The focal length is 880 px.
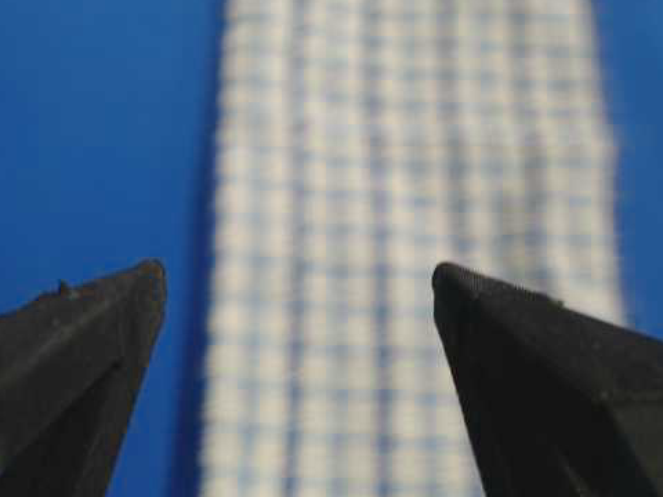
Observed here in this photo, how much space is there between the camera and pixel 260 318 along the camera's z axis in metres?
0.273

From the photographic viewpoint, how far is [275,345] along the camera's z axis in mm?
270

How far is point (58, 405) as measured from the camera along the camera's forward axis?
11.4cm

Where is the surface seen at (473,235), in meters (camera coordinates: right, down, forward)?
(0.046, -0.004, 0.287)

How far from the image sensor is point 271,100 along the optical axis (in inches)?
11.86

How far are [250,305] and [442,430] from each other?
6.9cm

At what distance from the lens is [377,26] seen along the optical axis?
317 millimetres

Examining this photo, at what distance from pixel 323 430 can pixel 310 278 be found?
4.8 cm

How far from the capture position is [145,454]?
253 mm

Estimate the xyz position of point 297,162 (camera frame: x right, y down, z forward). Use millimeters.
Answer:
(-11, -29, 292)

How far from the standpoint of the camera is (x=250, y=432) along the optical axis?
259 mm

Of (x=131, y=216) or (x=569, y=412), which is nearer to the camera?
(x=569, y=412)

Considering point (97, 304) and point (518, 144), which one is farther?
point (518, 144)

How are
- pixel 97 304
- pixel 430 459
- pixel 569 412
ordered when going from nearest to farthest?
pixel 569 412, pixel 97 304, pixel 430 459

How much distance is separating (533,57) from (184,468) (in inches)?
7.28

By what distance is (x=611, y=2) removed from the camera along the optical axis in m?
0.337

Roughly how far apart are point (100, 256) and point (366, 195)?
3.48 inches

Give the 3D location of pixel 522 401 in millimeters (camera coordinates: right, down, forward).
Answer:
(25, 20, 118)

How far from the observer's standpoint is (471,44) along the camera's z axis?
317 millimetres

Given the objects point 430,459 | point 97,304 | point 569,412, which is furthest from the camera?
point 430,459

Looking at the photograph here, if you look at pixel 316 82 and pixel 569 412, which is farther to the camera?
pixel 316 82

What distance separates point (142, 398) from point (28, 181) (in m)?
0.085

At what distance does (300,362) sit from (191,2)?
142 mm
